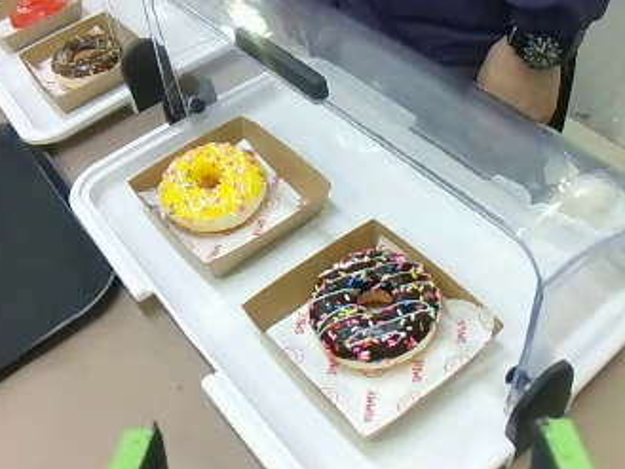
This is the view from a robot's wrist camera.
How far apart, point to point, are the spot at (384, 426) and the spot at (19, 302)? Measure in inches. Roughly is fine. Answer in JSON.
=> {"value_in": 13}
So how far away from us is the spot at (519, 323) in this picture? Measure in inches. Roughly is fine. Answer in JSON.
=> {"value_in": 18}
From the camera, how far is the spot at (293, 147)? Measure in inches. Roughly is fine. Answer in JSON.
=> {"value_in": 24}
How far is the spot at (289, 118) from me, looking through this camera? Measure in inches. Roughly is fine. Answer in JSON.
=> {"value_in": 26}
